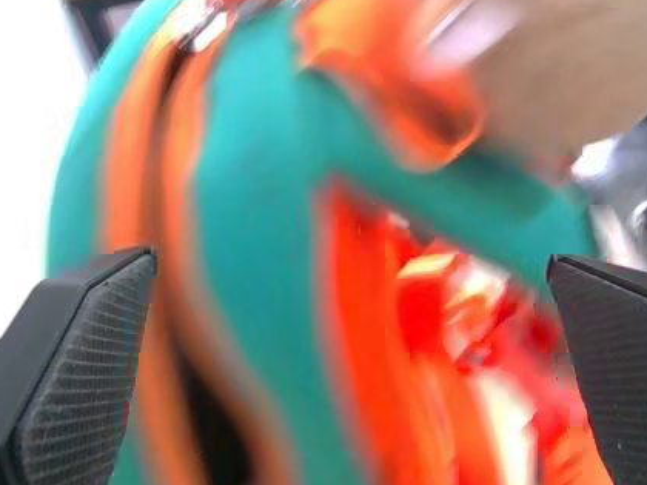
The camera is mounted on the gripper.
<question>need distance the point at (595, 374) to the point at (19, 453)
Use cm.</question>
<answer>Looks like 7.9cm.</answer>
<question>is the camera less than 5cm away from the point at (541, 128)
(yes/no)</question>
<answer>no</answer>
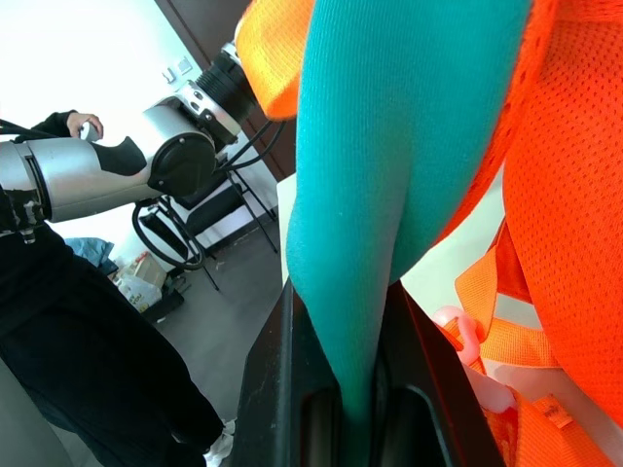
<question>need distance the point at (504, 18) to the teal strap at pixel (389, 194)
Use cm.</question>
<answer>Looks like 3.1cm.</answer>
<question>is the camera less than 10cm away from the teal strap at pixel (389, 194)
(yes/no)</question>
<answer>yes</answer>
